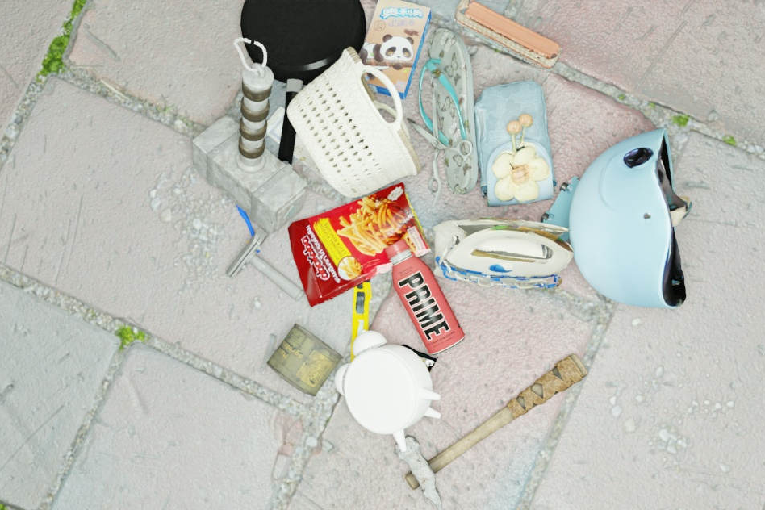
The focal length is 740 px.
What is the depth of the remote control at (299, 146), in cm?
119.3
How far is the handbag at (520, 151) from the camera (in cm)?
112.4
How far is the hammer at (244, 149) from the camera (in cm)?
103.9
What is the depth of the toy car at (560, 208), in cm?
115.3
